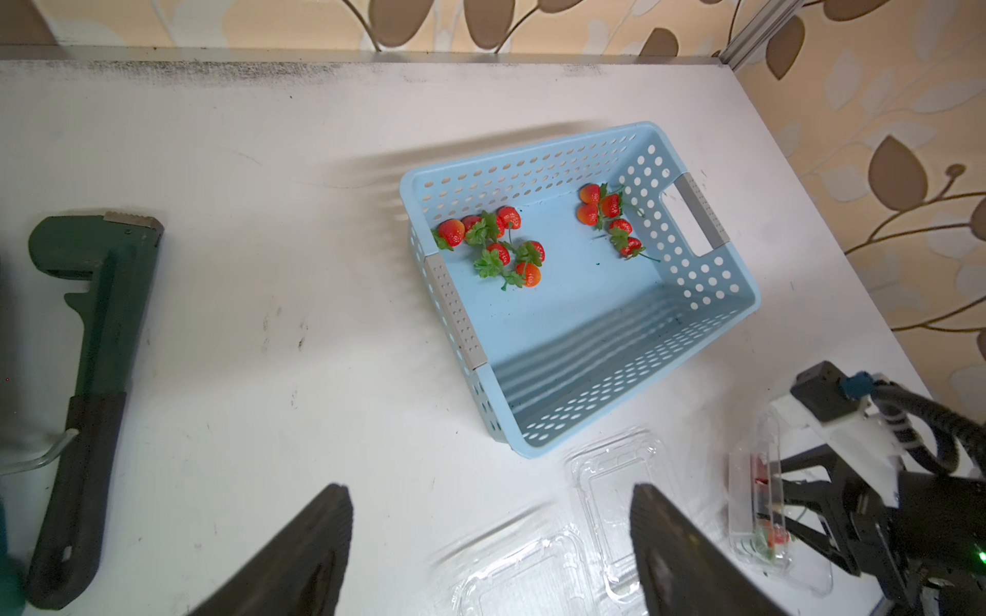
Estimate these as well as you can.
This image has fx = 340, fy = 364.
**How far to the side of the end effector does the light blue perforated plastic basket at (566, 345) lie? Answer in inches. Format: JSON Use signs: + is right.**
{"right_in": 3.0}

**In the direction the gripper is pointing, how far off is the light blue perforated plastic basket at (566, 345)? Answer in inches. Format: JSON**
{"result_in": 8.9}

